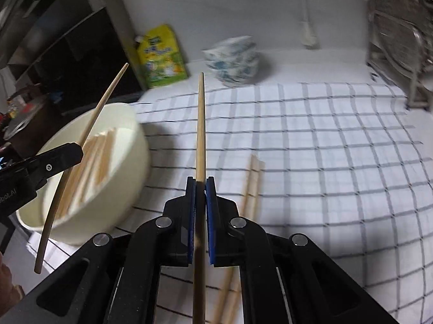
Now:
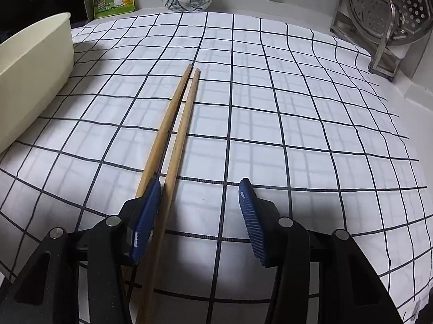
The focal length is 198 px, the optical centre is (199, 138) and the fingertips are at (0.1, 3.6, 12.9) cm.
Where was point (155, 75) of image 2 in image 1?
[223, 169]
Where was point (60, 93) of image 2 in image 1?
[147, 184]
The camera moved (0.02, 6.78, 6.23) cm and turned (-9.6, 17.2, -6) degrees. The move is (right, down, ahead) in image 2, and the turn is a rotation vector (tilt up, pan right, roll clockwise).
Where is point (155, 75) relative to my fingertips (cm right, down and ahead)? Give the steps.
In image 1: (223, 169)
Lens distortion: too large to triangulate
Estimated depth ≈ 21.3 cm
Right of the camera ≈ -5.0 cm
Down from the camera ≈ -7.3 cm
Offset = (right, down, depth) - fingertips = (-5.0, -7.3, 21.3) - (0.1, 3.6, 12.9) = (-5.1, -10.9, 8.4) cm
Would closing now pinch that exact spot? no
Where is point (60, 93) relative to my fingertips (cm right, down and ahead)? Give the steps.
In image 1: (147, 184)
Lens distortion: too large to triangulate
Estimated depth ≈ 20.0 cm
Right of the camera ≈ -17.6 cm
Down from the camera ≈ -5.7 cm
Offset = (right, down, depth) - fingertips = (-17.6, -5.7, 20.0) - (0.1, 3.6, 12.9) = (-17.7, -9.3, 7.1) cm
Would closing now pinch that exact spot? no
